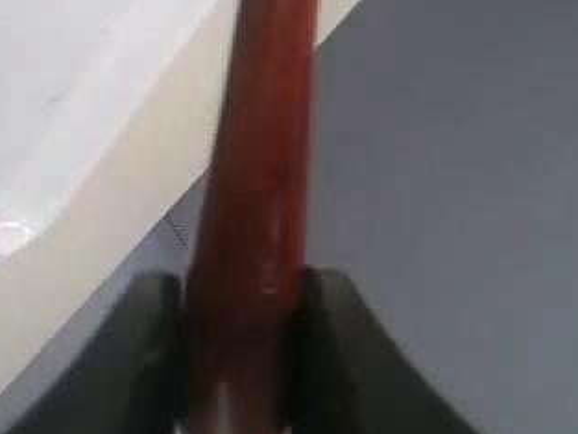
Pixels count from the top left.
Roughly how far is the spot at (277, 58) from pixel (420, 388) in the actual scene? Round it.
About 4 cm.
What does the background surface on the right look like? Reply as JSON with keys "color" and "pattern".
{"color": "gray", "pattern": "plain"}
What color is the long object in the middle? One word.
Red
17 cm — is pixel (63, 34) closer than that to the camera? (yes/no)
No.
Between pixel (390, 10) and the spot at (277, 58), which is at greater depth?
Pixel (390, 10).
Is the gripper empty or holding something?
Holding something
